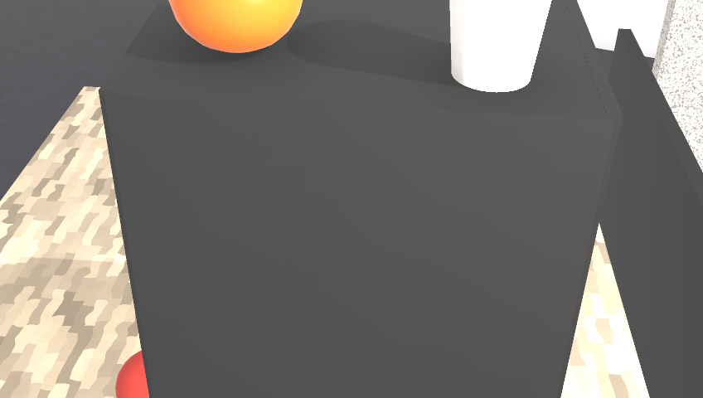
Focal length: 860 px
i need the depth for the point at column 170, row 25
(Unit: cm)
55.0 centimeters
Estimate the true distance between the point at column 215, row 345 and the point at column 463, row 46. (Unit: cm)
25.7 centimeters
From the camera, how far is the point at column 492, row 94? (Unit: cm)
47.8 centimeters
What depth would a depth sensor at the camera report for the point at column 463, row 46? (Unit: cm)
47.1 centimeters
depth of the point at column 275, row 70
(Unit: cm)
49.8 centimeters
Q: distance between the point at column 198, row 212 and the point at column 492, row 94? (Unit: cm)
18.5 centimeters
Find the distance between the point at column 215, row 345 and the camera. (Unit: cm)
57.1 centimeters
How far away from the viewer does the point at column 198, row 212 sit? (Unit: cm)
51.0 centimeters
